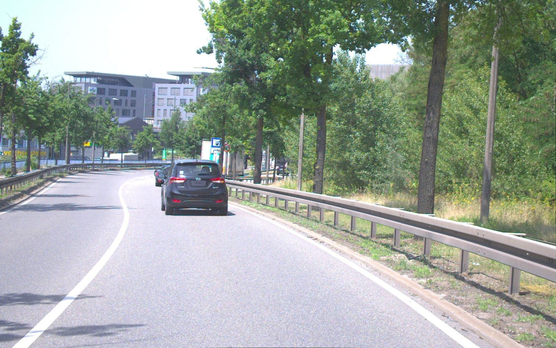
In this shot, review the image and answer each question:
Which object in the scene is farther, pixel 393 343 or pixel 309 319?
pixel 309 319

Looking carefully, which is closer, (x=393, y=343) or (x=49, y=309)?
(x=393, y=343)

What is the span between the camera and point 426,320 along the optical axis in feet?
31.4

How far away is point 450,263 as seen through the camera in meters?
14.2

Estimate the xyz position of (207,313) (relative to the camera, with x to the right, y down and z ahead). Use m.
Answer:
(-0.68, 1.42, 9.88)

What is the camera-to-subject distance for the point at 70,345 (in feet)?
26.9

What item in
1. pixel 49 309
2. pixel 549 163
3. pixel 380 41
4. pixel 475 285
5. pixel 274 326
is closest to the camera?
pixel 274 326

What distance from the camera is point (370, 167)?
46040 millimetres

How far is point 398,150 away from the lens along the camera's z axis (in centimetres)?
4301

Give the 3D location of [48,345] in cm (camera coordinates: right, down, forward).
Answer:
(-189, 144, 823)

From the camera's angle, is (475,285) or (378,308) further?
(475,285)

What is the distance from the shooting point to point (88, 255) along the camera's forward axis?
16.0m

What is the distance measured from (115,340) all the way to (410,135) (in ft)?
126

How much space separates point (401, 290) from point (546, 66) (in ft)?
113

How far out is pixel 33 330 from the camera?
8.93 meters

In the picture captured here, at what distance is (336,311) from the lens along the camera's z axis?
1015 centimetres

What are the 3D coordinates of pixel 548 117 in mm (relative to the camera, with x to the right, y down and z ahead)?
(10609, -2034, 38669)

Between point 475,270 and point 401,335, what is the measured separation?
4.23 meters

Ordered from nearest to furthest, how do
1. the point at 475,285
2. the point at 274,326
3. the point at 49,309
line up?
the point at 274,326, the point at 49,309, the point at 475,285

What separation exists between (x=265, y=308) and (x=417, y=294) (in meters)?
2.11

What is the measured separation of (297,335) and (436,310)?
219 cm

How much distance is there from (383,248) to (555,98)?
77.3 feet

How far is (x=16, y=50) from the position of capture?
39719mm
